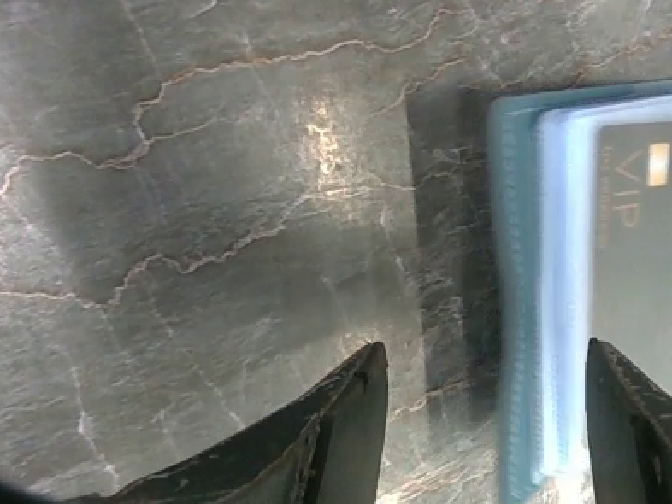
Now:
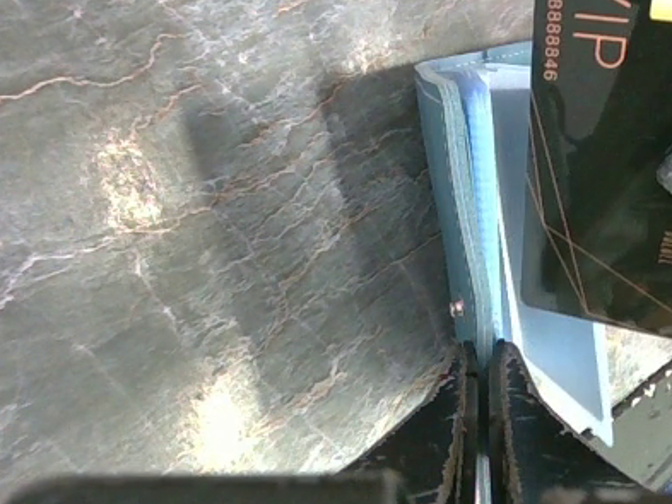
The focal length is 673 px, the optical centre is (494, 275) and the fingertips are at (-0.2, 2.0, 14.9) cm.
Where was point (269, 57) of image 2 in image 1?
[527, 40]
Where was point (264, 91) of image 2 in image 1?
[516, 71]
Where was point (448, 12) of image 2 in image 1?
out of view
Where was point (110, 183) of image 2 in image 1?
[376, 139]
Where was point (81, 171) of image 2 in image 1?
[355, 125]
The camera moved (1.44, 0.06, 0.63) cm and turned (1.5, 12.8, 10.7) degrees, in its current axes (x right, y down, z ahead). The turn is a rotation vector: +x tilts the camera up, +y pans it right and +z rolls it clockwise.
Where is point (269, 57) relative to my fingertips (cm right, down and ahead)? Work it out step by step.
Match in image 1: (527, 40)
Lens distortion: small
With the camera's turn undone = (527, 40) rotated by (-1.5, -12.8, -10.7) degrees = (333, 67)
Disparity in x = 333 - 269 = 64 px
Pixels from centre = 333 - 494 = -161 px
Depth = (focal length · move right - pixels from centre · move ahead) / disparity = (673 · 1.44 - (-161) · 0.63) / 64 = (969.12 - (-101.43)) / 64 = 1070.55 / 64 = 16.7 cm
Right of the camera = (x - centre x) · depth / focal length = (269 - 494) · 16.7 / 673 = -5.6 cm
Down from the camera = (y - centre y) · depth / focal length = (57 - 275) · 16.7 / 673 = -5.4 cm
Offset = (right, down, depth) - fingertips = (-5.6, -5.4, 16.7) - (-0.2, 2.0, 14.9) = (-5.4, -7.4, 1.8) cm
Between the fingers? no
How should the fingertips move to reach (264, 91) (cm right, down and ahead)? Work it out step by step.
Match in image 1: (516, 71)
Lens distortion: small
With the camera's turn undone = (516, 71) rotated by (-1.5, -12.8, -10.7) degrees = (328, 99)
Disparity in x = 328 - 264 = 64 px
Pixels from centre = 328 - 494 = -166 px
Depth = (focal length · move right - pixels from centre · move ahead) / disparity = (673 · 1.44 - (-166) · 0.63) / 64 = (969.12 - (-104.58)) / 64 = 1073.7 / 64 = 16.8 cm
Right of the camera = (x - centre x) · depth / focal length = (264 - 494) · 16.8 / 673 = -5.7 cm
Down from the camera = (y - centre y) · depth / focal length = (91 - 275) · 16.8 / 673 = -4.6 cm
Offset = (right, down, depth) - fingertips = (-5.7, -4.6, 16.8) - (-0.2, 2.0, 14.9) = (-5.5, -6.6, 1.9) cm
Between the fingers? no
